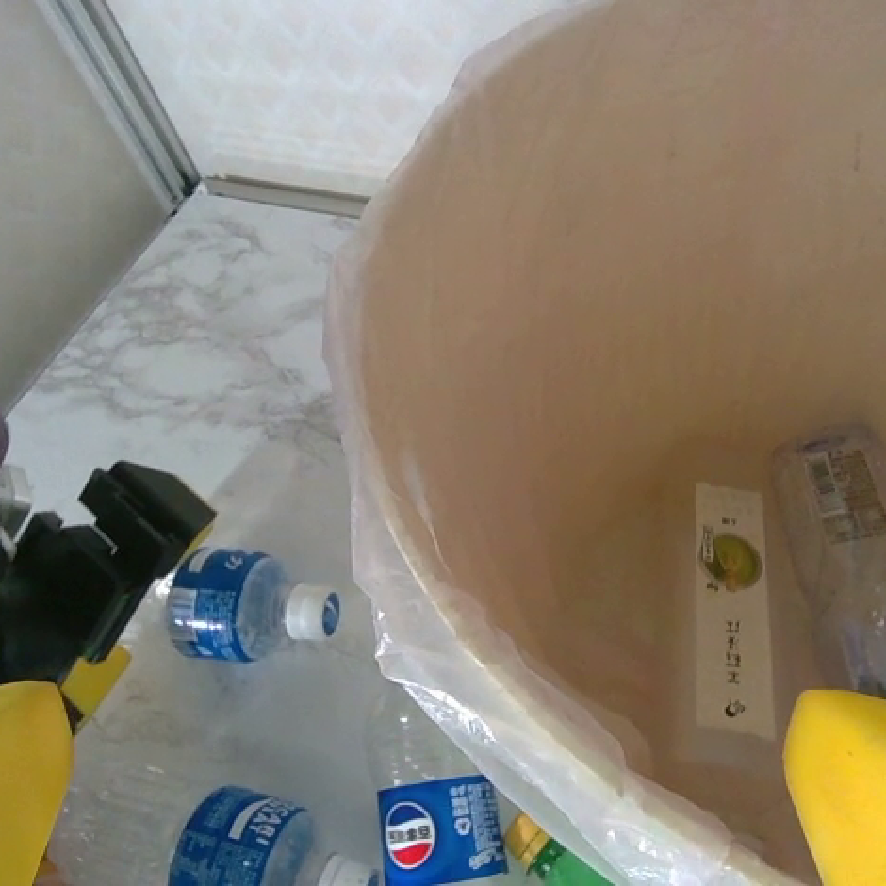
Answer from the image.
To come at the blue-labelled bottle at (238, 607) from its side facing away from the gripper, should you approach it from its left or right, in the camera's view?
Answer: left
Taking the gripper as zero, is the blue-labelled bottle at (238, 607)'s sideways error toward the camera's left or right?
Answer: left
